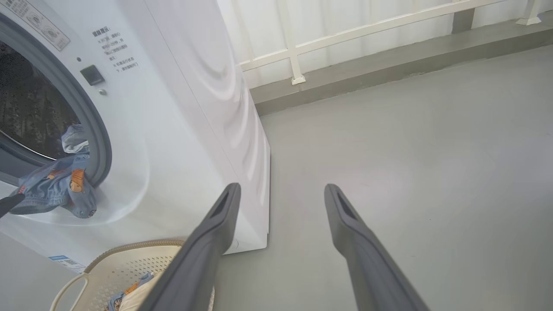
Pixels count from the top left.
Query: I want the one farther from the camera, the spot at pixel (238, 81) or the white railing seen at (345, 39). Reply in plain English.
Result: Comparing the spot at pixel (238, 81) with the white railing seen at (345, 39), the object at greater depth is the white railing seen at (345, 39).
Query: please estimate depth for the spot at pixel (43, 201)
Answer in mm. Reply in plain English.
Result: Along the camera's viewing axis, the spot at pixel (43, 201) is 366 mm out.
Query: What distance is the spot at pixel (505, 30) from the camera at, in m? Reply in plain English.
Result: The spot at pixel (505, 30) appears at a camera distance of 0.925 m.
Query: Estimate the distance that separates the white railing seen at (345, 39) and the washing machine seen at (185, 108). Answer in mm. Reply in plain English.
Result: Taking depth into account, the white railing seen at (345, 39) and the washing machine seen at (185, 108) are 1053 mm apart.
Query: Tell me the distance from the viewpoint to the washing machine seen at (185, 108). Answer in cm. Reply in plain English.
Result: The washing machine seen at (185, 108) sits 29.5 cm from the camera.
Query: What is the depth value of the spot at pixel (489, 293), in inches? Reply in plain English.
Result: From where the picture was taken, the spot at pixel (489, 293) is about 14.0 in away.
